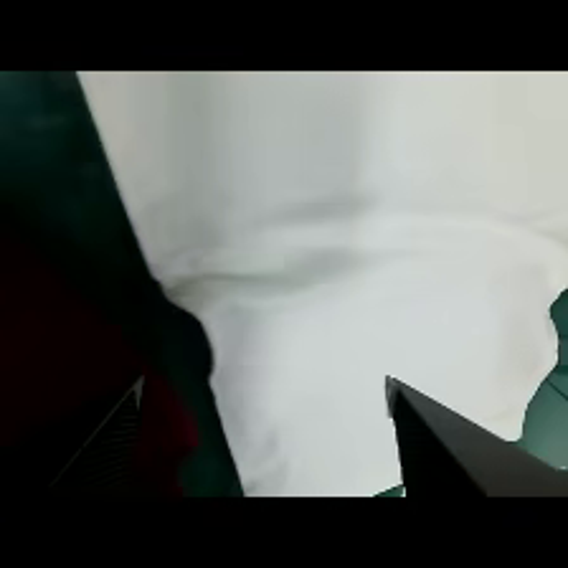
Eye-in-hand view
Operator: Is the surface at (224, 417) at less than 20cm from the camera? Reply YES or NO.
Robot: NO
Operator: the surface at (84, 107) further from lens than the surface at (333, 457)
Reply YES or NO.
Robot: NO
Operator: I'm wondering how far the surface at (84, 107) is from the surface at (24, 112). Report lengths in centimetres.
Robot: The surface at (24, 112) and the surface at (84, 107) are 2.0cm apart.
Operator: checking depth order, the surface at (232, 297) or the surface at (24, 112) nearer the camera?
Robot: For the surface at (232, 297) versus the surface at (24, 112), closer to the camera is the surface at (24, 112).
